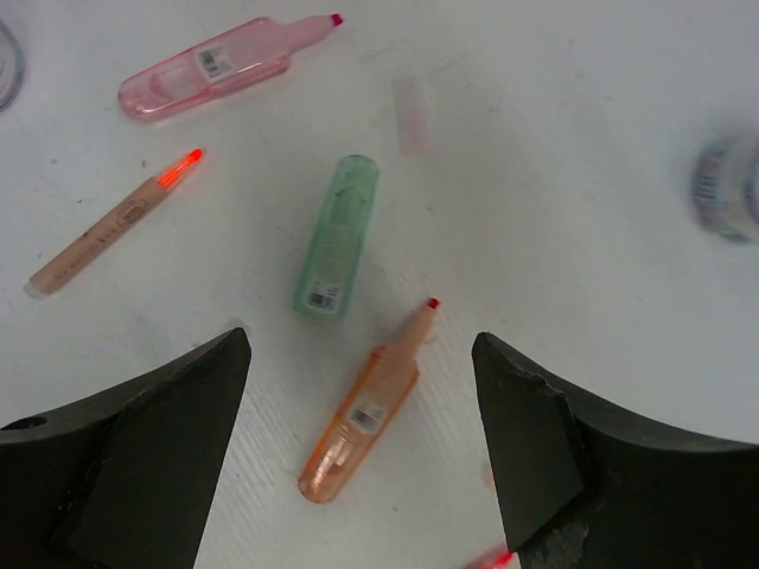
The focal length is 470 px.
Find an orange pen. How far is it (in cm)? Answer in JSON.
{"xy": [96, 240], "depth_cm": 22.2}
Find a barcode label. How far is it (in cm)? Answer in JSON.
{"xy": [215, 59], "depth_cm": 22.3}
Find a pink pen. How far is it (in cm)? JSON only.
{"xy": [249, 53], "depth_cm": 22.5}
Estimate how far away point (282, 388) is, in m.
0.237
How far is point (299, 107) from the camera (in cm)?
23.8
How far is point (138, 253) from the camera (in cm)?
23.1
